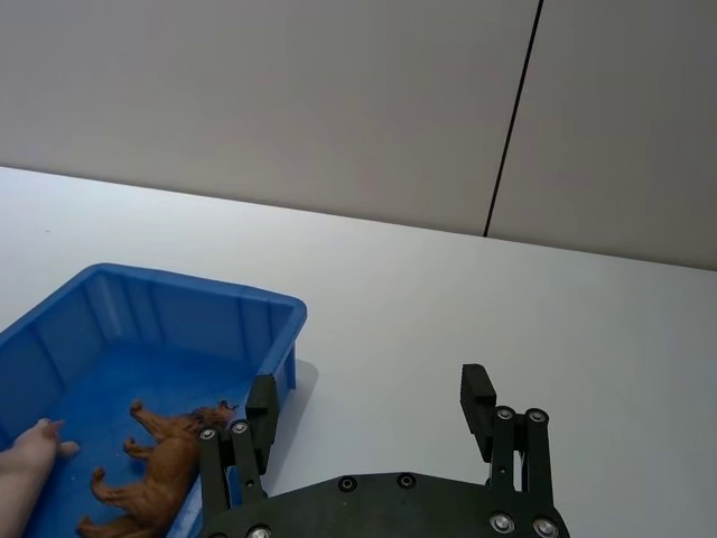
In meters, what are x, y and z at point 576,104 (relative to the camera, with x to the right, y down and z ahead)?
(0.226, -0.170, 0.451)

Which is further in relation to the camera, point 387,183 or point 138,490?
point 387,183

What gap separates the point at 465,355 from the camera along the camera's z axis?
382mm

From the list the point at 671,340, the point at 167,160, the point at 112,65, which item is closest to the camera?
the point at 671,340

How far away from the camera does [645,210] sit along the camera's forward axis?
1.621 ft

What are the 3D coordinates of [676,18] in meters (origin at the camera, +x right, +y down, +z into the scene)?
(0.286, -0.225, 0.392)

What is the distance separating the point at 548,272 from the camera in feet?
1.593

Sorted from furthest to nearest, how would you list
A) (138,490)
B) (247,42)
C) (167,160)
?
(167,160)
(247,42)
(138,490)

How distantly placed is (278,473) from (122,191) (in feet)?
1.533

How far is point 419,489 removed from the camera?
0.109 m

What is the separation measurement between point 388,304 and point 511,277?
145mm

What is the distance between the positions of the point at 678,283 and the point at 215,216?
1.768 feet

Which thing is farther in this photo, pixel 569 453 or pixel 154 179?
pixel 154 179

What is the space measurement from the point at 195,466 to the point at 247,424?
13.9 cm

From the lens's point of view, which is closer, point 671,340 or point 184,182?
point 671,340

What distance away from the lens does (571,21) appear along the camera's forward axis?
41.3 cm

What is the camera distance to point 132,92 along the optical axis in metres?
0.538

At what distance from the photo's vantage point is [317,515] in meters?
0.104

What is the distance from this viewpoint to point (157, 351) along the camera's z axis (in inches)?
14.08

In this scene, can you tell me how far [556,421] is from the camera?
1.088ft

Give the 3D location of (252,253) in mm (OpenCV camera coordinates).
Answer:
(-116, -17, 490)

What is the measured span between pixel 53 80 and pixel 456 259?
1.782ft

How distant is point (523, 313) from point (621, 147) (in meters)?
0.211
